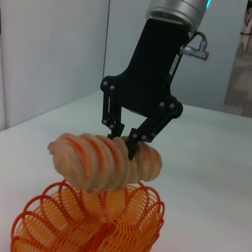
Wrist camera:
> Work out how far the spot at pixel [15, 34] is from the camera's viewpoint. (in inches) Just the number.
21.9
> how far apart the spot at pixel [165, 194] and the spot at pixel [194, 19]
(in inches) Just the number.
10.2
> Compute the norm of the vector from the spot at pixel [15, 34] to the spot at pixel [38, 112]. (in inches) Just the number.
6.8
